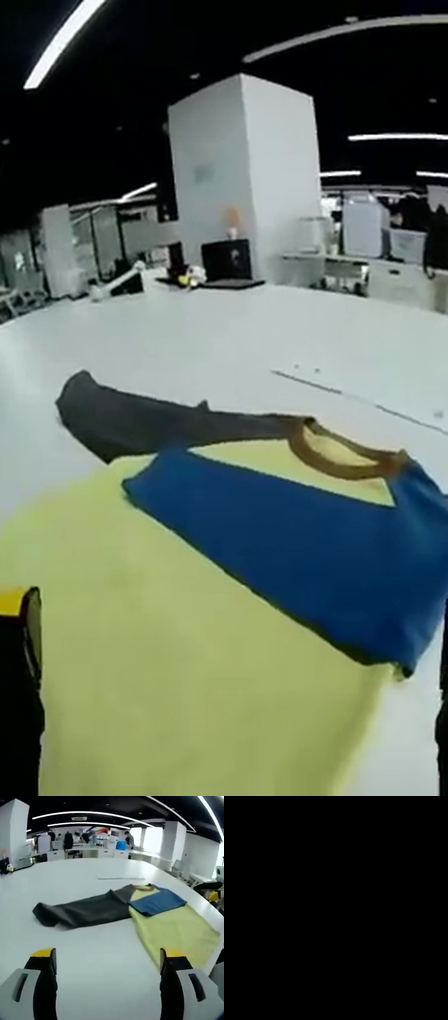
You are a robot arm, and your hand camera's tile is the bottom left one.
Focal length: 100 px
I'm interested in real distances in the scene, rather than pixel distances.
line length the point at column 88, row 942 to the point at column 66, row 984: 4 in.
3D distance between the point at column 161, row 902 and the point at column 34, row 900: 19 in.
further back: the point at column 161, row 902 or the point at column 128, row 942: The point at column 161, row 902.
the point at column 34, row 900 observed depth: 11 in.
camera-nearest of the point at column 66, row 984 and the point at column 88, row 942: The point at column 66, row 984.
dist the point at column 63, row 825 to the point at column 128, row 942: 285 in.
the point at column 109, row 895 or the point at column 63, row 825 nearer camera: The point at column 109, row 895.
